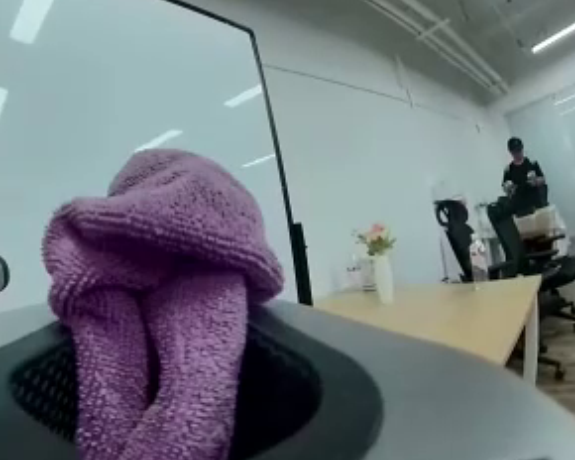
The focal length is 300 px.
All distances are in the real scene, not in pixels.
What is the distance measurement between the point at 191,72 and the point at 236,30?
0.850 ft

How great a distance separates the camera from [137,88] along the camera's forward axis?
1.526 feet

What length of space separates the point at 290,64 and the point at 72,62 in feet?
5.665

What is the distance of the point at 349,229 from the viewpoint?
6.534 ft

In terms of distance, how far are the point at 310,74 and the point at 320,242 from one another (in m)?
1.126

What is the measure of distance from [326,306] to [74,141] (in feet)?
4.462

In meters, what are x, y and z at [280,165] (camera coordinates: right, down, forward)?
(-0.013, -0.158, 0.752)

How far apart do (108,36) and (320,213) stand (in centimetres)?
152.4

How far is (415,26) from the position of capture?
2.512m

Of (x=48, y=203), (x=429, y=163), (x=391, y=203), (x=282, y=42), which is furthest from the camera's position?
(x=429, y=163)

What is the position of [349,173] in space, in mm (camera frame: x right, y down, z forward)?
(422, -360, 2065)

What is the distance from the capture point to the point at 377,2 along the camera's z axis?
208.0cm

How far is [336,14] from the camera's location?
234.4 centimetres

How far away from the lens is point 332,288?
182.6 centimetres

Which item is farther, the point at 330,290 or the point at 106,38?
the point at 330,290

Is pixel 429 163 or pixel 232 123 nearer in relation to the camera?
pixel 232 123

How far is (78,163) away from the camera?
0.377 metres

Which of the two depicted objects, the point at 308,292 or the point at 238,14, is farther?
the point at 238,14

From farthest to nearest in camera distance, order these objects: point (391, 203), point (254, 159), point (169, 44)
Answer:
point (391, 203), point (254, 159), point (169, 44)

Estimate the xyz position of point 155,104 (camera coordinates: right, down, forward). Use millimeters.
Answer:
(-242, -236, 494)

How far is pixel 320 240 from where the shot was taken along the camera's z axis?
70.97 inches

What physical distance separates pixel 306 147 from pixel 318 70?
671 millimetres

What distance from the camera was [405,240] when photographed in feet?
7.969
